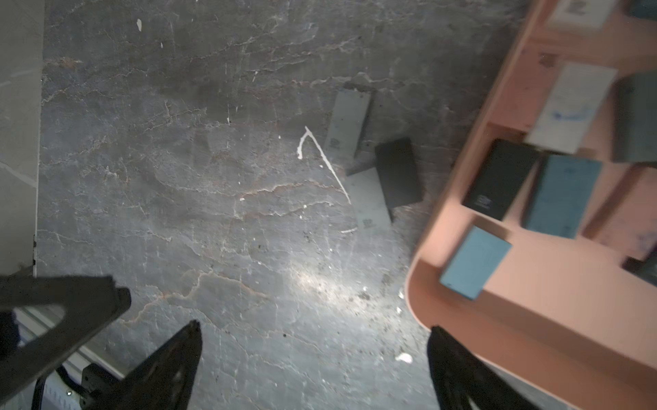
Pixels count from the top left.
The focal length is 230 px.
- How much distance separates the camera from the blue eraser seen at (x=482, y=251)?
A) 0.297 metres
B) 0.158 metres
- B) 0.158 metres
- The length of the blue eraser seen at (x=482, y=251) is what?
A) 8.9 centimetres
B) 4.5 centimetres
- B) 4.5 centimetres
